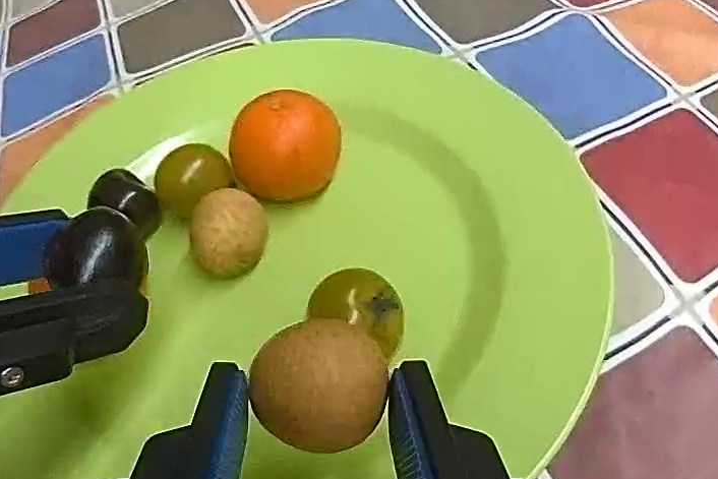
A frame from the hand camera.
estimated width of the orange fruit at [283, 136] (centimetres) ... 3.8
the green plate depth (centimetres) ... 21.3
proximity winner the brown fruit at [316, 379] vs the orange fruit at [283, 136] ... brown fruit
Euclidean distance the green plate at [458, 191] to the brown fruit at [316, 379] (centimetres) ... 11.7
